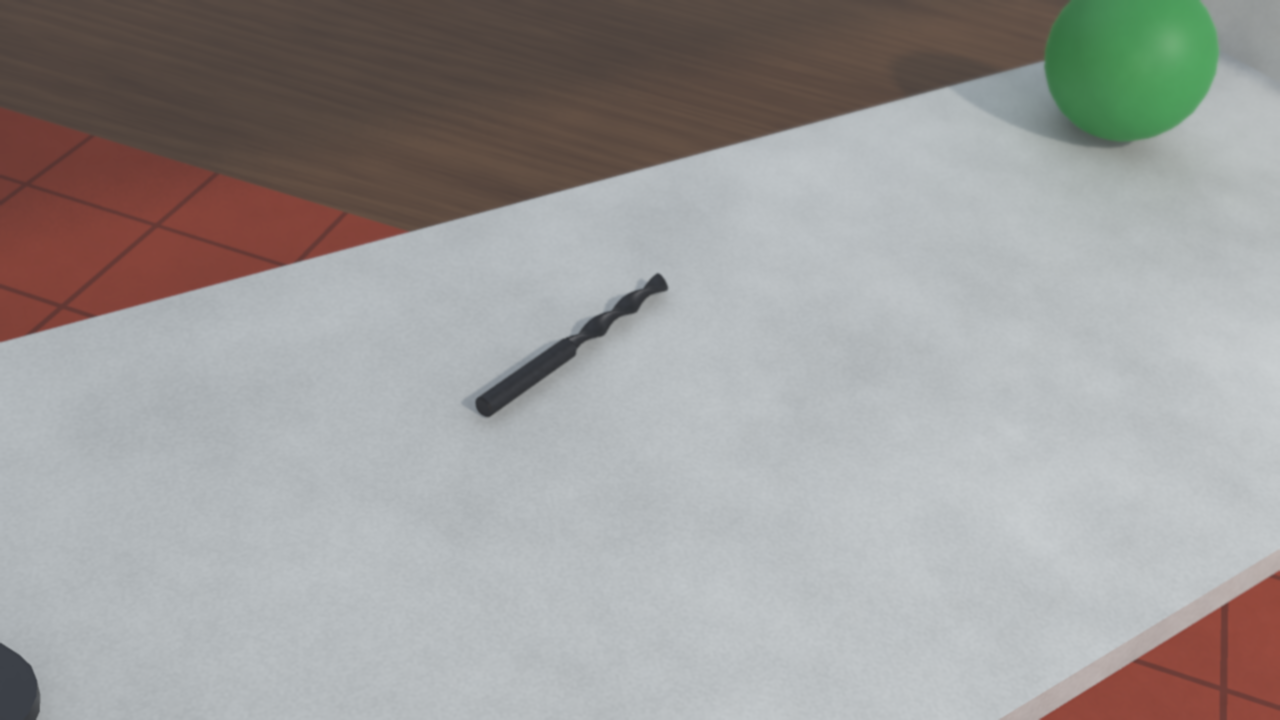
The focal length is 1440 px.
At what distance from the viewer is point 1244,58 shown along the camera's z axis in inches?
16.92

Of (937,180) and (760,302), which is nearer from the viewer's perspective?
(760,302)

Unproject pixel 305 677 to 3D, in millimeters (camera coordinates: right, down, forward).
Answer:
(-50, 48, 216)

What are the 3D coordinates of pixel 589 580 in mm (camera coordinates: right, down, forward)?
(-8, 37, 238)

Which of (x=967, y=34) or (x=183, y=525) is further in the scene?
(x=967, y=34)

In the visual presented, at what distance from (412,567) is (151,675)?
0.143 ft

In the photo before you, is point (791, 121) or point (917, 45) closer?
point (791, 121)

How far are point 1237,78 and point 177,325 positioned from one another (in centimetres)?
31.1

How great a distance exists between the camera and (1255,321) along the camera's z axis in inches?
12.72

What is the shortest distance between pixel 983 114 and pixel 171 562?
24.8 cm

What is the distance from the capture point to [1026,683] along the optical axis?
0.233 meters

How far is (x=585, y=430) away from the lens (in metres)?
0.267

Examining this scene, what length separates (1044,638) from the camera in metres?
0.241

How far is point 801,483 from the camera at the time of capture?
26.3cm

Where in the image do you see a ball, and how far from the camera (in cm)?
[1130, 65], 35.3 cm

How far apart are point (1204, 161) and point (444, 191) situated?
0.200m

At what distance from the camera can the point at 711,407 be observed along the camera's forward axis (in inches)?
10.89

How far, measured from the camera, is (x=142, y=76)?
364mm
